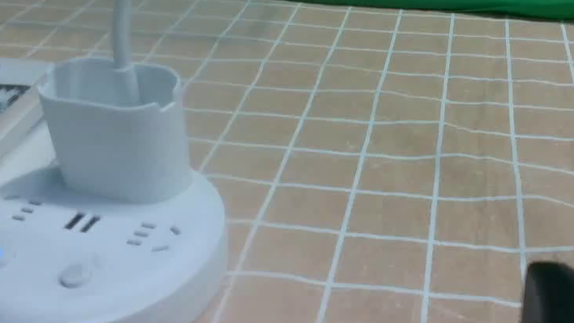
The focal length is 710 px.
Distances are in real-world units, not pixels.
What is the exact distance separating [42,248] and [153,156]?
2.52 inches

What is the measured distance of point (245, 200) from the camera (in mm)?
409

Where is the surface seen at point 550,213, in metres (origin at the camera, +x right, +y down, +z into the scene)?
(0.145, 0.029, 0.380)

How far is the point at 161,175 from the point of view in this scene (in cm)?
36.4

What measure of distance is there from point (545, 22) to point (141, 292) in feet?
1.415

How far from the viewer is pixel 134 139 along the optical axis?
0.350 meters

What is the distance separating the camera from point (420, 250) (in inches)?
14.28

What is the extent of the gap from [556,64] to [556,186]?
164 mm

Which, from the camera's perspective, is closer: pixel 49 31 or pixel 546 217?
pixel 546 217

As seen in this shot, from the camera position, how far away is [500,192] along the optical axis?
398mm

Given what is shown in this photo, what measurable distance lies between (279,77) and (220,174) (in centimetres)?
12.5

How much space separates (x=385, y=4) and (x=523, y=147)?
0.249m

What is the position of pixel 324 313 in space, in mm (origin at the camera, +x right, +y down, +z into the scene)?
(18, 70, 334)

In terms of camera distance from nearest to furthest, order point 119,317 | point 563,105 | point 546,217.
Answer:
point 119,317
point 546,217
point 563,105

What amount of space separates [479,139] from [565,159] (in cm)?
5.4

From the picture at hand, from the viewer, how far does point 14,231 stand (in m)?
0.359

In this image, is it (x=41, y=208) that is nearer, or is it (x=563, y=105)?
(x=41, y=208)

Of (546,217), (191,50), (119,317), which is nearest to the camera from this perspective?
(119,317)

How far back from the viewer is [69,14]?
0.667 metres

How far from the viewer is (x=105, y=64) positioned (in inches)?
14.01

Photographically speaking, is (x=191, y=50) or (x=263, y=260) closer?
(x=263, y=260)

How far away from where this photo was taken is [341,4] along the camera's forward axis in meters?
0.645

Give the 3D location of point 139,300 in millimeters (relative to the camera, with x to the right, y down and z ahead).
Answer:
(-62, 59, 319)
